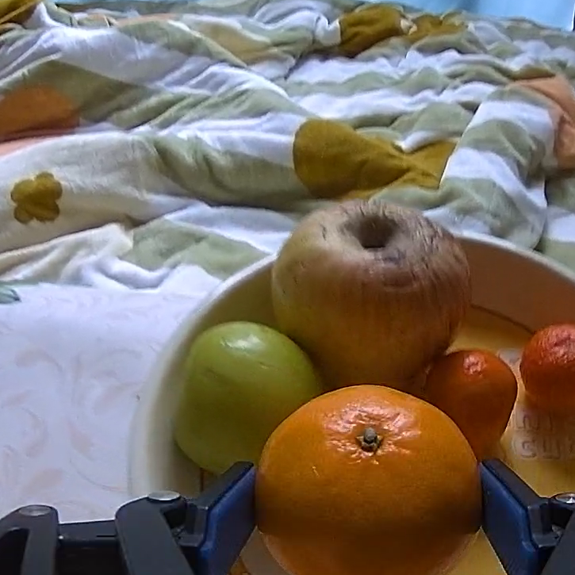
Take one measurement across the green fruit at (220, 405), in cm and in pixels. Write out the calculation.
Physical size: about 5.1 cm
Opposite edges: (180, 448), (286, 336)
Size in pixels = sqrt((286 - 180)^2 + (448 - 336)^2) = 154 px
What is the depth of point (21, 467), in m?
0.207
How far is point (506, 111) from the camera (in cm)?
65.2
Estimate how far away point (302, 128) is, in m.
0.612
